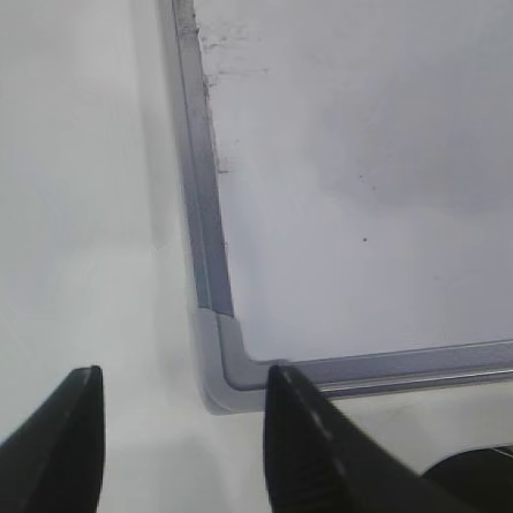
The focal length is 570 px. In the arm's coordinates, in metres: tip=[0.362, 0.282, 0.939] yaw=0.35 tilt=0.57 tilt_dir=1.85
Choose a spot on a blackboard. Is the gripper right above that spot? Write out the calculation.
Blackboard: pixel (216, 359)
Spot straight below the gripper: (168, 397)
Error right in the picture ≈ 0.021 m
Error up in the picture ≈ 0.018 m
Picture right, in the arm's axes = (cos(yaw), sin(yaw)) = (cos(0.35), sin(0.35)) = (0.939, 0.343)
Picture up, in the arm's axes = (-sin(yaw), cos(yaw)) = (-0.343, 0.939)
Move = error right * picture right + error up * picture up = 0.021 * (0.939, 0.343) + 0.018 * (-0.343, 0.939) = (0.014, 0.024) m
New position = tip + move = (0.362, 0.282) + (0.014, 0.024) = (0.376, 0.306) m
Length of the move = sqrt(0.014^2 + 0.024^2) = 0.028 m
Lined up (within 0.02 m)? 0.028 >= 0.02, so no
